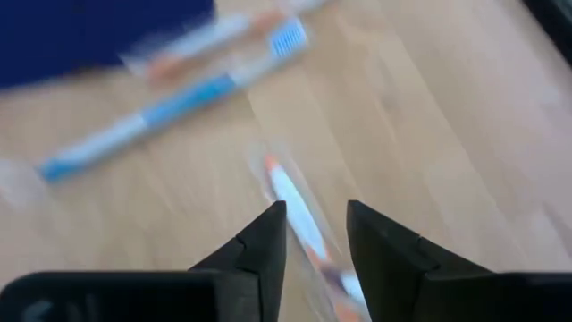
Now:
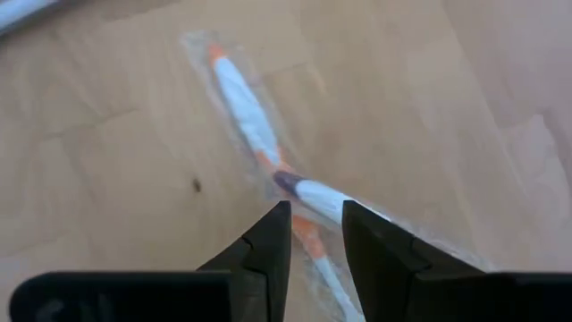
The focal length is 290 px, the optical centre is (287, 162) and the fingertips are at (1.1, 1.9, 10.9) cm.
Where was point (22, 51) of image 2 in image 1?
[121, 163]
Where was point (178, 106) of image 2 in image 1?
[238, 204]
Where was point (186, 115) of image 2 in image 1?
[245, 212]
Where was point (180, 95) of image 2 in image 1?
[240, 194]
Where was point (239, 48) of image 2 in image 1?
[288, 157]
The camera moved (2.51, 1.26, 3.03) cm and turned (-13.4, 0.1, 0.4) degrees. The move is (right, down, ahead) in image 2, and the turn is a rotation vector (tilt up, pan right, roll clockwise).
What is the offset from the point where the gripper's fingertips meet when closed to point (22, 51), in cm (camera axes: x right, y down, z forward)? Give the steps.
Match in image 1: (121, 163)
Lens distortion: small
With the camera's turn undone = (121, 163) rotated by (13.4, -0.1, -0.4) degrees = (116, 95)
Parallax in x = 116 - 22 = 94 px
Pixels from centre = 116 - 287 = -171 px
Depth = (focal length * move right - pixels from centre * move ahead) / parallax = (290 * 2.51 - (-171) * 3.03) / 94 = (727.9 - (-518.13)) / 94 = 1246.03 / 94 = 13.3 cm
Right of the camera ~ -12.3 cm
Down from the camera ~ -5.2 cm
Offset = (right, down, depth) - fingertips = (-12.3, -5.2, 13.3) - (1.1, 1.9, 10.9) = (-13.4, -7.1, 2.4) cm
Between the fingers? no
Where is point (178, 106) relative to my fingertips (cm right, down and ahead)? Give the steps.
Match in image 1: (238, 204)
Lens distortion: small
With the camera's turn undone = (238, 204) rotated by (13.4, -0.1, -0.4) degrees = (238, 136)
Parallax in x = 238 - 178 = 60 px
Pixels from centre = 238 - 287 = -49 px
Depth = (focal length * move right - pixels from centre * move ahead) / parallax = (290 * 2.51 - (-49) * 3.03) / 60 = (727.9 - (-148.47)) / 60 = 876.37 / 60 = 14.6 cm
Right of the camera = (x - centre x) * depth / focal length = (178 - 287) * 14.6 / 290 = -5.5 cm
Down from the camera = (y - centre y) * depth / focal length = (106 - 162) * 14.6 / 290 = -2.8 cm
Offset = (right, down, depth) - fingertips = (-5.5, -2.8, 14.6) - (1.1, 1.9, 10.9) = (-6.6, -4.7, 3.7) cm
Between the fingers? no
